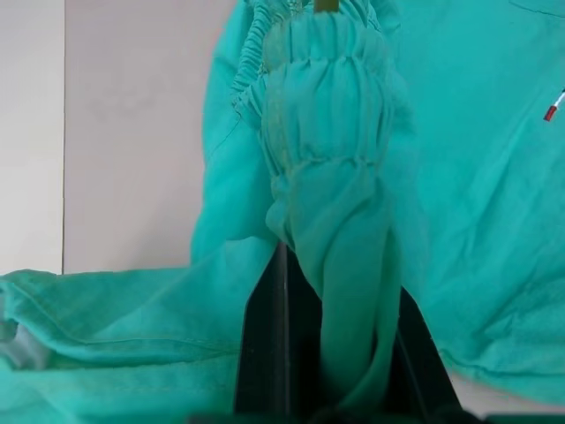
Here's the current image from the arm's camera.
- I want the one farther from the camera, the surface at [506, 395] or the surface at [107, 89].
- the surface at [107, 89]
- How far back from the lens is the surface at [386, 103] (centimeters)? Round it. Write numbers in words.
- seven centimetres
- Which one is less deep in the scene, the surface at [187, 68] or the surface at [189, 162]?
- the surface at [189, 162]
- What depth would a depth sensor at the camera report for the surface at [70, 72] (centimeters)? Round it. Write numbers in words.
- thirty-two centimetres
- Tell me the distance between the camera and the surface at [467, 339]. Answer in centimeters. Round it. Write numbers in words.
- sixteen centimetres
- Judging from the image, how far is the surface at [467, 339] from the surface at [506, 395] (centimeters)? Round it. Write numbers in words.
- three centimetres
